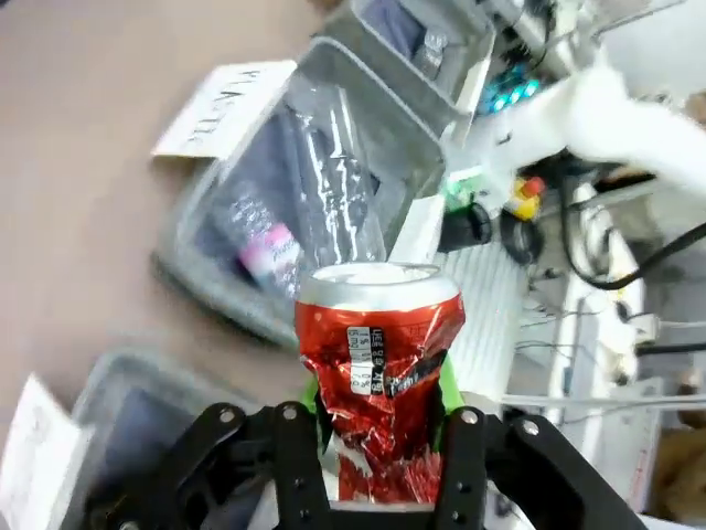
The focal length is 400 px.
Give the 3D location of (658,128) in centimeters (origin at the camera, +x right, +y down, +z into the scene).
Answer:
(45.0, -20.9, 44.1)

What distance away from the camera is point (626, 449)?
2.574 ft

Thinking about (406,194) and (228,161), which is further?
(406,194)

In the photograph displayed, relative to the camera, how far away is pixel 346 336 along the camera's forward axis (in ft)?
0.350

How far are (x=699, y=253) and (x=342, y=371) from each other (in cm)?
248.3

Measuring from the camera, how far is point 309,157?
0.427 m

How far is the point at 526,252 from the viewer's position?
2.950 ft

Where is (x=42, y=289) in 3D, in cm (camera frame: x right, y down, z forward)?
(-27.7, 1.7, 28.1)

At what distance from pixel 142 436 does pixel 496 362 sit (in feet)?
2.312

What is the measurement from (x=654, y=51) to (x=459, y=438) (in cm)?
304.5

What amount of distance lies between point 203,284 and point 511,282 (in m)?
0.761

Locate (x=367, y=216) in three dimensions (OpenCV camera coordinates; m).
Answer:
(0.015, -0.055, 0.410)

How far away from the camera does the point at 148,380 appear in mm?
317

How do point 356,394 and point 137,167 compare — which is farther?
point 137,167

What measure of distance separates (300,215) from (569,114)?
47.8 centimetres

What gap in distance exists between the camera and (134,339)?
1.069 ft

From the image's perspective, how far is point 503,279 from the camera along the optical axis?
2.818 feet

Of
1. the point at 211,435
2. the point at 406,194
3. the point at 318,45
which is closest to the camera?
the point at 211,435

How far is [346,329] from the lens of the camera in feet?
0.348

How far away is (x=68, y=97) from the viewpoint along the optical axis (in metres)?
0.306

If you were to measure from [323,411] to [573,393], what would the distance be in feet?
2.820

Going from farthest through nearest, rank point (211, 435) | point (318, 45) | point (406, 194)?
point (406, 194), point (318, 45), point (211, 435)
